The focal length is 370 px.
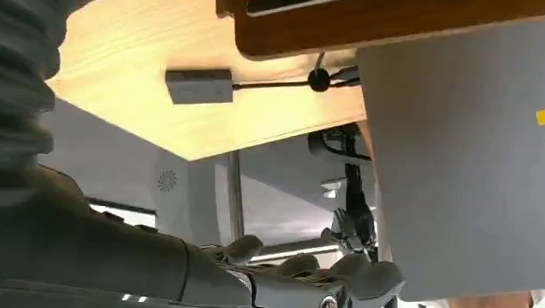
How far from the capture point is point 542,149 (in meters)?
0.295

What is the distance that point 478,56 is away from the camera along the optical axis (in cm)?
32.3

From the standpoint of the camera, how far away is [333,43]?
0.153 meters

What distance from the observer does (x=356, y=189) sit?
203.5 centimetres

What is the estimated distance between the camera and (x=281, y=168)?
310.7 cm

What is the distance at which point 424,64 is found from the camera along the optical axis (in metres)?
0.340

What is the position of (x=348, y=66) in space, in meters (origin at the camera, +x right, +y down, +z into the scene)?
(0.086, -0.098, 0.412)

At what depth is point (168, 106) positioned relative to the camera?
1.568 feet

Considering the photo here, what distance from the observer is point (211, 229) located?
58.23 inches

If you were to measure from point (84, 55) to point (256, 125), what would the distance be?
0.238m

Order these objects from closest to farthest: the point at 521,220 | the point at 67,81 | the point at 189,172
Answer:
the point at 521,220
the point at 67,81
the point at 189,172

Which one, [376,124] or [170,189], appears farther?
[170,189]

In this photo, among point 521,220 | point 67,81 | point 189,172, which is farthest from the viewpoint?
point 189,172

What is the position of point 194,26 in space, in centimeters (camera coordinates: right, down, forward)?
(-7.0, -11.6, 35.0)

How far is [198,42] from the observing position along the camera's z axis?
0.370 m

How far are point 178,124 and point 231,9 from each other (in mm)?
377

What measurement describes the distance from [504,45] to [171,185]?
52.76 inches

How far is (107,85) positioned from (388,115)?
0.991 feet

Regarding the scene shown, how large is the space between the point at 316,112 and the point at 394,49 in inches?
7.20

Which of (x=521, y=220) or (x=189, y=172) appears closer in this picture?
(x=521, y=220)

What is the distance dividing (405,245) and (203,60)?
0.273m

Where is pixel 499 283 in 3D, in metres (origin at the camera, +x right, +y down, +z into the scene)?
(0.193, 0.111, 0.294)
